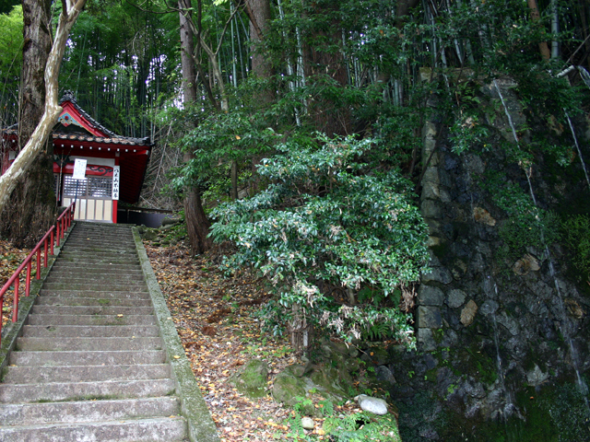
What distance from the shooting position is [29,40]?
361 inches

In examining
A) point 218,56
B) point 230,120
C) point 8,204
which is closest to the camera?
point 230,120

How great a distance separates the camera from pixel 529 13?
27.7 ft

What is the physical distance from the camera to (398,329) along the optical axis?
489 cm

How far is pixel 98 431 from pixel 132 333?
1922mm

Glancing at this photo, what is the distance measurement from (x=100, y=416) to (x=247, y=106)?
5156 millimetres

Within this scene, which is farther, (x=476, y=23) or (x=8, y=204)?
(x=8, y=204)

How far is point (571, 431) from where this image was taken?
6473mm

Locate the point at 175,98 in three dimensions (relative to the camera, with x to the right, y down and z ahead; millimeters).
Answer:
(-3760, -3877, 13250)

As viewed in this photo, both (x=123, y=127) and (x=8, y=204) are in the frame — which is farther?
(x=123, y=127)

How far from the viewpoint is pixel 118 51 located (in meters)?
20.4

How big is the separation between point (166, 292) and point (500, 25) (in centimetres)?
736

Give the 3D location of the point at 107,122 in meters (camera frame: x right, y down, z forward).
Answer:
(-8.59, -4.54, 19.27)

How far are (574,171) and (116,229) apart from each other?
36.4 feet

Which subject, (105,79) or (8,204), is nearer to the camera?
(8,204)

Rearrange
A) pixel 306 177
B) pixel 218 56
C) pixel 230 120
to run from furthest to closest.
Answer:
1. pixel 218 56
2. pixel 230 120
3. pixel 306 177

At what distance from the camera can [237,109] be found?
708 cm

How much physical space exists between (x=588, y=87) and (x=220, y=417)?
8936mm

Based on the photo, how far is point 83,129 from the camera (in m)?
12.9

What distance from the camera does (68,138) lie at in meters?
11.3

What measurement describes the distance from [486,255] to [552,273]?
117 centimetres

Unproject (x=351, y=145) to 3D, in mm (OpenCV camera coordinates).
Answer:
(669, -898, 4965)

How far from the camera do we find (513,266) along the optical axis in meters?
7.58
